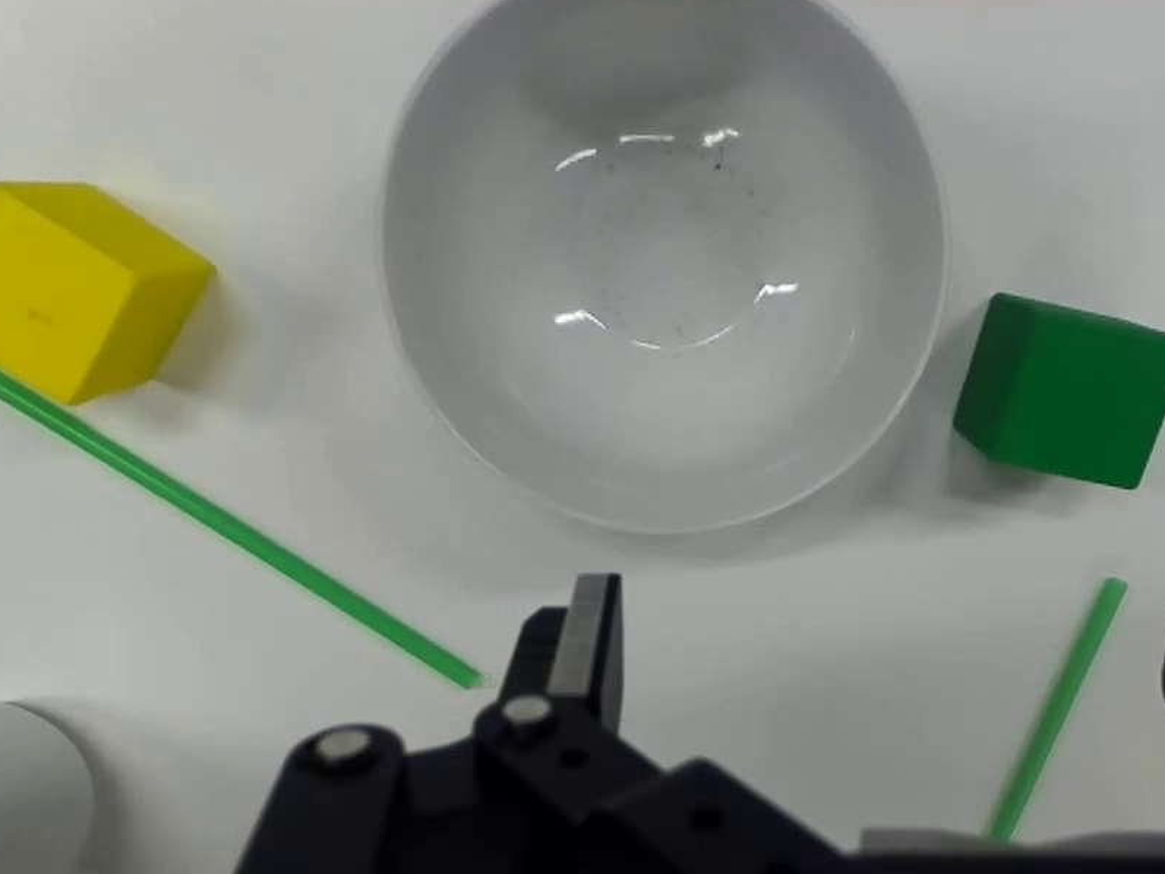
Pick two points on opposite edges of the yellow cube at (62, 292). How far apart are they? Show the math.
Physical span ≈ 6.4 cm
Opposite edges: (14, 375), (116, 201)
Span in pixels = √((116 − 14)² + (375 − 201)²) = 202 px
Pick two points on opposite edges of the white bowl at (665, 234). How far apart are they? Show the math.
Physical span ≈ 15.2 cm
Opposite edges: (384, 256), (946, 260)
Span in pixels = √((946 − 384)² + (260 − 256)²) = 562 px
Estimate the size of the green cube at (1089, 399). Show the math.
Physical span ≈ 6.3 cm
Opposite edges: (970, 365), (1163, 421)
Span in pixels = √((1163 − 970)² + (421 − 365)²) = 201 px
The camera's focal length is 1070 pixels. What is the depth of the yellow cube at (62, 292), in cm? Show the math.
Distance from the camera = focal length × physical span / span in pixels = 1070 × 6.4 / 202 = 33.9 cm
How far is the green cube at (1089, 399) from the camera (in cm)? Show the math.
Distance from the camera = focal length × physical span / span in pixels = 1070 × 6.3 / 201 = 33.5 cm
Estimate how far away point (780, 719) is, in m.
0.411
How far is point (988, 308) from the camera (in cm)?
36.4
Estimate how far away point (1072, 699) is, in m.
0.410
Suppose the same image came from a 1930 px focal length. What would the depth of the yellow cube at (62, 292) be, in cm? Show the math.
Distance from the camera = focal length × physical span / span in pixels = 1930 × 6.4 / 202 = 61.1 cm
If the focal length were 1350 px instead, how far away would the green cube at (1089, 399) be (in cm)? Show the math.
Distance from the camera = focal length × physical span / span in pixels = 1350 × 6.3 / 201 = 42.3 cm
